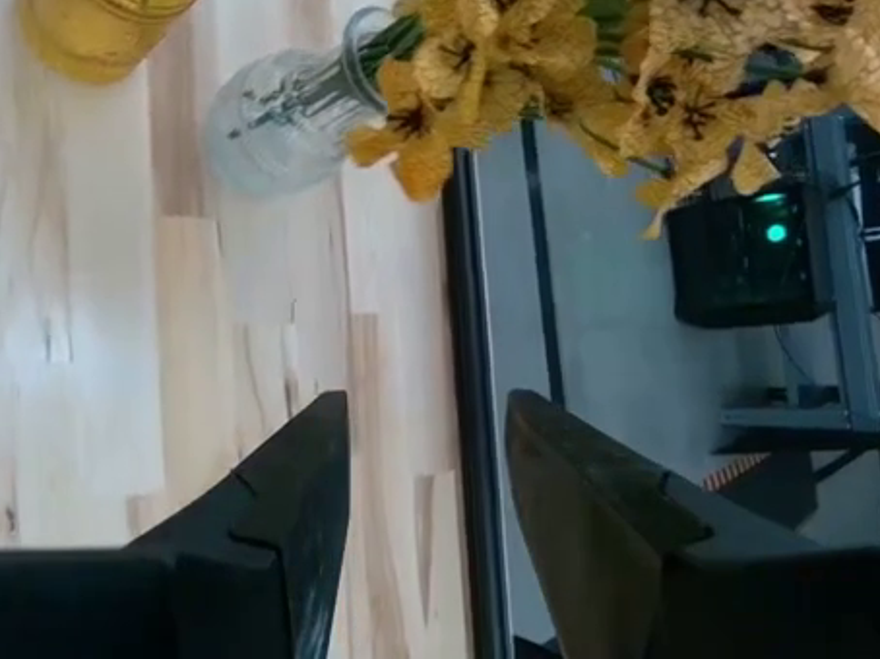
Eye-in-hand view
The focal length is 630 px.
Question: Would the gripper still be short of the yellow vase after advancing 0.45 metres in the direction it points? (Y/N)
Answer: N

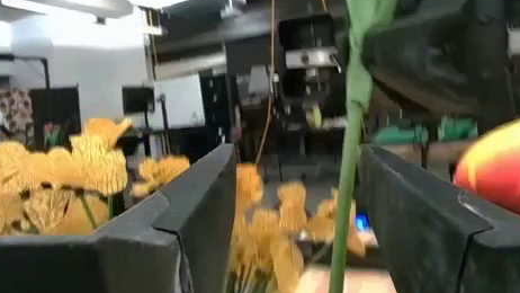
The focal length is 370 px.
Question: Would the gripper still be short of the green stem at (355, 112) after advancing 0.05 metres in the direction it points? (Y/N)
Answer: N

